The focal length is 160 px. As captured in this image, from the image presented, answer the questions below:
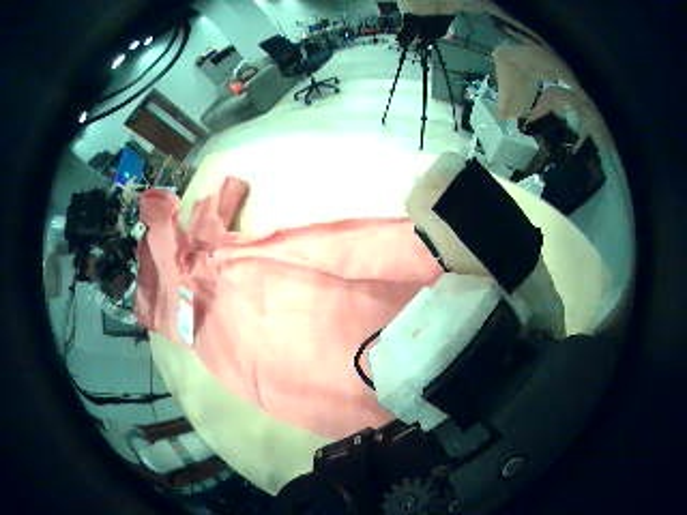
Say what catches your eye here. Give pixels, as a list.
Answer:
- whole garment [280, 280]

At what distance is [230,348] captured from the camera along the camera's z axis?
171 mm

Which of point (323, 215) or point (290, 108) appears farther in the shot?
point (290, 108)

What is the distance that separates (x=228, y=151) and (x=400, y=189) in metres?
0.447

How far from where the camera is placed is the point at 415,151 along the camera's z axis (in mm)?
173

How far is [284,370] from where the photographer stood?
15.1cm

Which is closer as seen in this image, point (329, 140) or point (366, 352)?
point (366, 352)

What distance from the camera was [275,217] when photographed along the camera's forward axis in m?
0.210

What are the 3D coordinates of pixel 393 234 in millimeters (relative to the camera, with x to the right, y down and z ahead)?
(56, -19, 157)

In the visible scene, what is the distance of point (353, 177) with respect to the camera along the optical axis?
19.0 cm

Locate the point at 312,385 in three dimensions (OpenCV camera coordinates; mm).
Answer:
(-28, 141, 142)

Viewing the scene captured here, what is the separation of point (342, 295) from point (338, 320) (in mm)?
26

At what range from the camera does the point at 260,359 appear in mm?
159

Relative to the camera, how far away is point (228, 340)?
174mm

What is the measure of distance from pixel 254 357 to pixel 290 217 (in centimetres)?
18.2

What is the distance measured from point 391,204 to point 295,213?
0.119 meters

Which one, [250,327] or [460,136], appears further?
[460,136]

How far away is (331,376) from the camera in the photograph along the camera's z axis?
0.456ft
